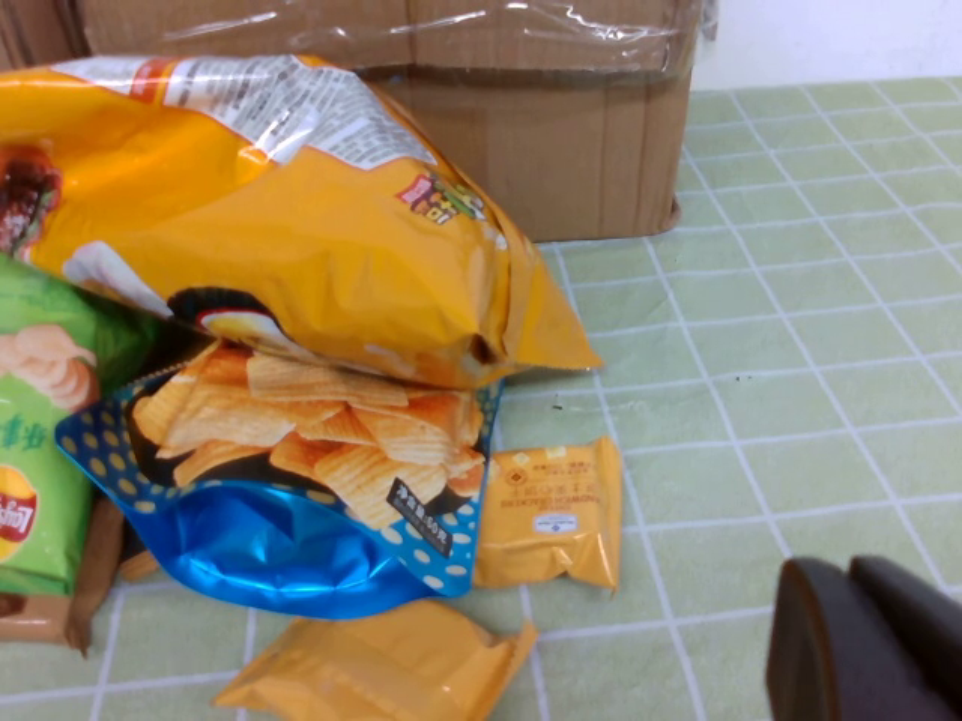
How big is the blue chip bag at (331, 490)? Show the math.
Physical span ≈ 13.0 cm
Opposite edges: (64, 451), (478, 512)
Span in pixels = √((478 − 64)² + (512 − 451)²) = 418 px
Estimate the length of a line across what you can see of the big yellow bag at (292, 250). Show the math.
Physical span ≈ 10.1 cm
Opposite edges: (273, 350), (328, 65)
Span in pixels = √((328 − 273)² + (350 − 65)²) = 290 px
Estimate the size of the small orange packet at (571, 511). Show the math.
Physical span ≈ 4.8 cm
Opposite edges: (484, 510), (621, 513)
Span in pixels = √((621 − 484)² + (513 − 510)²) = 137 px
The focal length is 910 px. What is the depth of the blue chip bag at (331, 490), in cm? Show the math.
Distance from the camera = focal length × physical span ÷ span in pixels = 910 × 13.0 ÷ 418 = 28.3 cm
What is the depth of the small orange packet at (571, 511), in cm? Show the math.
Distance from the camera = focal length × physical span ÷ span in pixels = 910 × 4.8 ÷ 137 = 31.9 cm
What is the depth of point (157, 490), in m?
0.280
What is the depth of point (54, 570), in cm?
28.9
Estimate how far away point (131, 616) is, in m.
0.319
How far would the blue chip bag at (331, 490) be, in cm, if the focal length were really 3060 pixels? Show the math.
Distance from the camera = focal length × physical span ÷ span in pixels = 3060 × 13.0 ÷ 418 = 95.2 cm
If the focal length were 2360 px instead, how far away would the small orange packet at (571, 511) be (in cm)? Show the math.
Distance from the camera = focal length × physical span ÷ span in pixels = 2360 × 4.8 ÷ 137 = 82.7 cm
